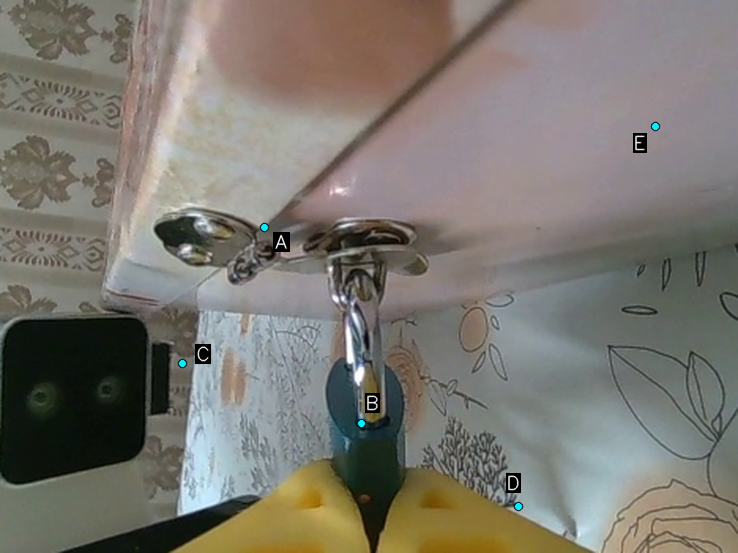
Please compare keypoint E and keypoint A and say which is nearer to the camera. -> Keypoint E.
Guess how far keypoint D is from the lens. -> 0.134 m.
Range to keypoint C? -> 0.633 m.
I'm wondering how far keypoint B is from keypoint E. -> 0.051 m.
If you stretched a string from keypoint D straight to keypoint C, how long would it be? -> 0.548 m.
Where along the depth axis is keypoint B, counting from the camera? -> 0.083 m.
